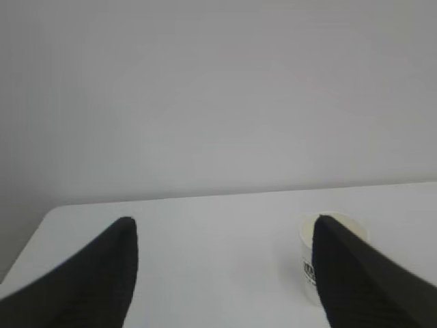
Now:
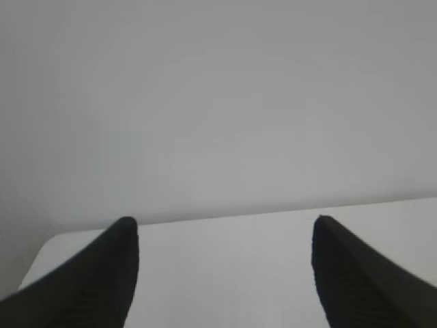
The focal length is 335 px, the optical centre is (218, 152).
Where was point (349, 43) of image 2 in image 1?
[285, 67]
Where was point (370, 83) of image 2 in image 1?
[300, 96]
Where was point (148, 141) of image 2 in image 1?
[141, 131]
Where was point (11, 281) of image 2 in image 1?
[11, 250]
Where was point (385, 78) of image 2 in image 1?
[310, 93]
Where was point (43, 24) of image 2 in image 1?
[75, 39]
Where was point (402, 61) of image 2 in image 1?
[321, 82]
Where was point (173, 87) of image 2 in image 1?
[163, 90]
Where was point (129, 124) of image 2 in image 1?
[128, 116]
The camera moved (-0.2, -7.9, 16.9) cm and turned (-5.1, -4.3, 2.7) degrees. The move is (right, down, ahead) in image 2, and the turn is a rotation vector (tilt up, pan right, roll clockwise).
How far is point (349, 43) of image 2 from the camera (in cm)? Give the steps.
Match in image 1: (285, 67)
Lens distortion: small
Without the rotation = (285, 67) rotated by (5.1, 4.3, -2.7) degrees = (309, 29)
Shift in x = 309 - 349 = -40 px
Pixels from centre = 309 - 218 = 91 px
Depth = (focal length · move right - pixels from centre · move ahead) / shift = (335 · (-0.2) - 91 · 16.9) / (-40) = (-67 - 1537.9) / (-40) = -1604.9 / (-40) = 40.1 cm
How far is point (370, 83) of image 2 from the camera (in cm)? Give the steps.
Match in image 1: (300, 96)
Lens distortion: small
Without the rotation = (300, 96) rotated by (5.1, 4.3, -2.7) degrees = (326, 59)
Shift in x = 326 - 370 = -44 px
Pixels from centre = 326 - 218 = 108 px
Depth = (focal length · move right - pixels from centre · move ahead) / shift = (335 · (-0.2) - 108 · 16.9) / (-44) = (-67 - 1825.2) / (-44) = -1892.2 / (-44) = 43.0 cm
